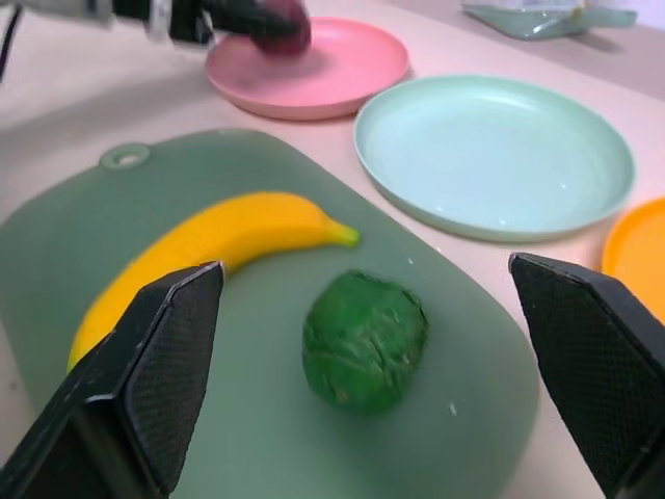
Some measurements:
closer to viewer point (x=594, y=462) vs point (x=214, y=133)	Point (x=594, y=462).
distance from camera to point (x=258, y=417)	18.4 centimetres.
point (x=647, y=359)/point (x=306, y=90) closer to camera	Point (x=647, y=359).
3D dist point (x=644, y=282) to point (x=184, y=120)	36.6 centimetres.
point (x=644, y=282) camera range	22.5 centimetres.
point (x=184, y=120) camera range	37.2 centimetres.
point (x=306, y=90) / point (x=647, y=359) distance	38.7 centimetres.
